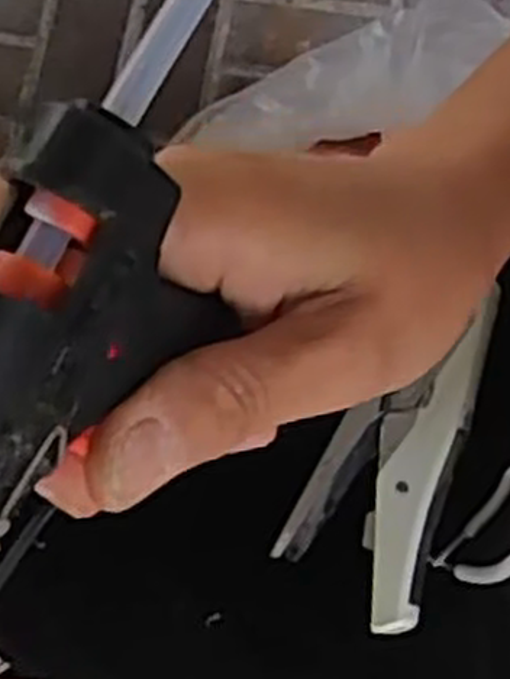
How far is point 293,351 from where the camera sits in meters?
0.22

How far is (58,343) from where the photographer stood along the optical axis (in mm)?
183

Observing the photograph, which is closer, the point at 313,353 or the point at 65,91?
the point at 313,353

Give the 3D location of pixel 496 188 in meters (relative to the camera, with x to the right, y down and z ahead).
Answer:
(0.062, -0.039, 0.277)

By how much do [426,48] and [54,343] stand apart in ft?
2.36

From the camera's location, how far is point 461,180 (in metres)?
0.27

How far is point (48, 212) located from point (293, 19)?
107.6cm

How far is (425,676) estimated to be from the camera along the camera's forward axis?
0.52 m

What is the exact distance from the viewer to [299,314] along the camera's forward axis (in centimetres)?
22.5

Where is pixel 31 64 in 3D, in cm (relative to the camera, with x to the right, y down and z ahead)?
(-24.5, -30.2, 120.5)

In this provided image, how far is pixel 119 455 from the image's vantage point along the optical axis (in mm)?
202

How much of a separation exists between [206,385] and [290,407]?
0.065 feet

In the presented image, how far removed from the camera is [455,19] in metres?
0.82

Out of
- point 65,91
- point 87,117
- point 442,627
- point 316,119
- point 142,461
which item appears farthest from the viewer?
point 65,91

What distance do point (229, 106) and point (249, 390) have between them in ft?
2.20

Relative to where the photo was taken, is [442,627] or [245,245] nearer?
[245,245]

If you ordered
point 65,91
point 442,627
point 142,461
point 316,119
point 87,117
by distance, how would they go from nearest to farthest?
point 87,117
point 142,461
point 442,627
point 316,119
point 65,91

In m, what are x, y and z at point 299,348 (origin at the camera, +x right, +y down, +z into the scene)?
(0.009, 0.002, 0.219)

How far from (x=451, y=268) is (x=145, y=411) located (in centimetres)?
8.2

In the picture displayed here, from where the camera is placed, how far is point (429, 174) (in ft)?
0.87

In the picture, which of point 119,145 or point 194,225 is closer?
point 119,145

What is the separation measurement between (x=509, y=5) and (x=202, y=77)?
359 mm

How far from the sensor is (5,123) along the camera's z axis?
1195mm
